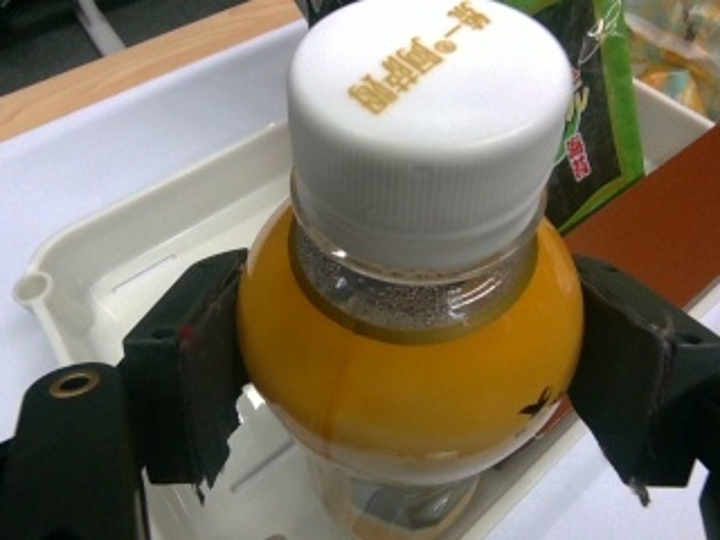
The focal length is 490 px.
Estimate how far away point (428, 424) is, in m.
0.071
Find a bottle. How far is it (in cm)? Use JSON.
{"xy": [410, 313], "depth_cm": 6.8}
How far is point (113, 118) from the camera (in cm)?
31.7
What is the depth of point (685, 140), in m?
0.263
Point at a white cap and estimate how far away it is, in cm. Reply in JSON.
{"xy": [430, 79], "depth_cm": 5.4}
